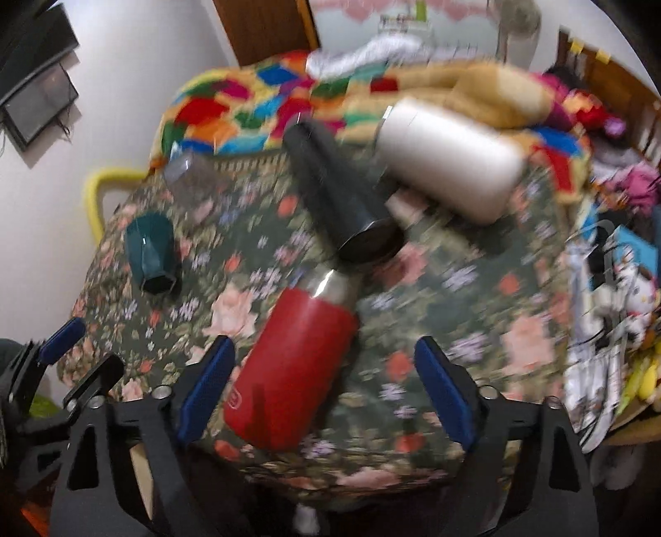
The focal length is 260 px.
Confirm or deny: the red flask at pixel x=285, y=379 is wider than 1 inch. yes
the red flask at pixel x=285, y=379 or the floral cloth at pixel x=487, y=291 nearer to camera the red flask
